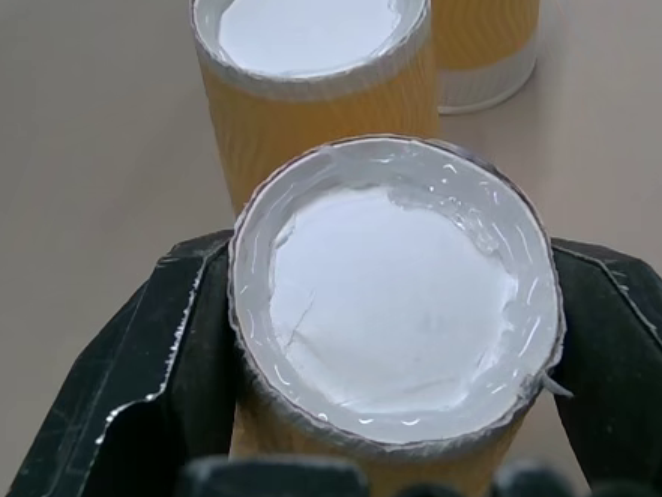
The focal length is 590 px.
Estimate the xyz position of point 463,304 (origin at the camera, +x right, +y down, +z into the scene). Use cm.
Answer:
(1.9, 0.8, 8.4)

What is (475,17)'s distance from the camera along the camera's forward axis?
191 millimetres

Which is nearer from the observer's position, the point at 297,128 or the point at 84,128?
the point at 297,128

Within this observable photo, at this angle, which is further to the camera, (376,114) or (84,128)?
(84,128)

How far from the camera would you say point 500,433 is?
0.075 metres

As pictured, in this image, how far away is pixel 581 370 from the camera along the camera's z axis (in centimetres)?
8.3

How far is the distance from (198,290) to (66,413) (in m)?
0.022

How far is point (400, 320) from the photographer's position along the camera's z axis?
8.3cm

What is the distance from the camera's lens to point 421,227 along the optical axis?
0.091 m

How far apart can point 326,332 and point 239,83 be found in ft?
0.215

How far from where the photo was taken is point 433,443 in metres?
0.072

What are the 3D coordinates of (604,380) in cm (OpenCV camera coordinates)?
(3.6, 1.7, 7.7)

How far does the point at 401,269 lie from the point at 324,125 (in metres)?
0.051

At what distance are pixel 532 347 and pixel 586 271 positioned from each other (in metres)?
0.015

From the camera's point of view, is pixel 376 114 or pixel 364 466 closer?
pixel 364 466

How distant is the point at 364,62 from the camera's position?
0.120 metres

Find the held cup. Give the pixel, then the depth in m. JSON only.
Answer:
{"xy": [397, 301], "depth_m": 0.085}

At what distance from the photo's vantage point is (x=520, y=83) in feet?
0.714
